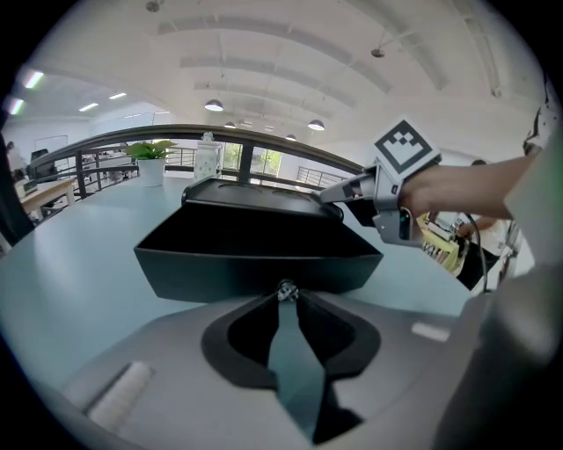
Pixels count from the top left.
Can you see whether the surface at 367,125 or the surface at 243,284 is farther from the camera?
Looks like the surface at 367,125.
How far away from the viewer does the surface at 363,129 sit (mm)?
3365 mm from the camera.
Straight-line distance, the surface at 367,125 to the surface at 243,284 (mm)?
Somewhere around 5199 mm.
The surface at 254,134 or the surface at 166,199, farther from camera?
The surface at 254,134 is further away.
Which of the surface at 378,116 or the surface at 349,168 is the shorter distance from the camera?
The surface at 349,168 sits closer.
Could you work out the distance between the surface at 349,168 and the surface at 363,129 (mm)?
Best guess: 4226 mm.
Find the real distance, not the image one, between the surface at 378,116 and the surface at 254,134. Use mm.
Straight line: 4617 mm.
